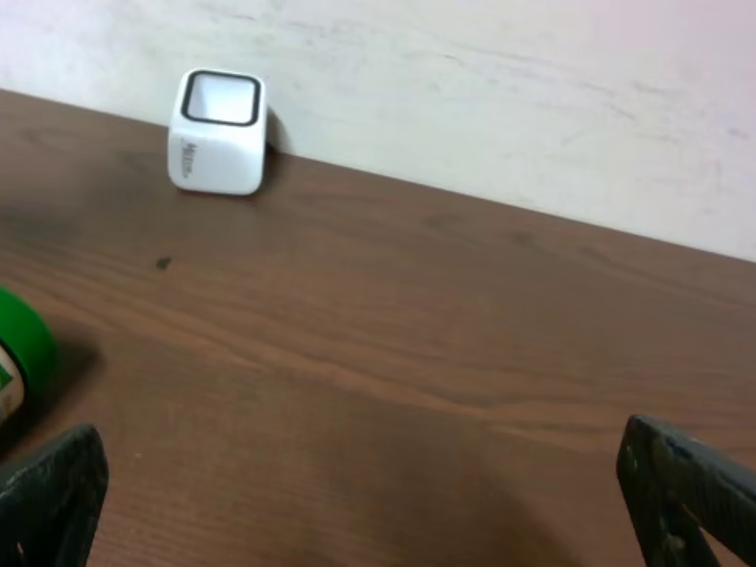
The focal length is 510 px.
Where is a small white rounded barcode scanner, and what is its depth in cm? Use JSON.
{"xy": [219, 112], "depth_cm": 49.0}
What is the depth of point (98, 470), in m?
0.09
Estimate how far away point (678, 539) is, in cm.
8.2
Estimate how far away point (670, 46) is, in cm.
46.9
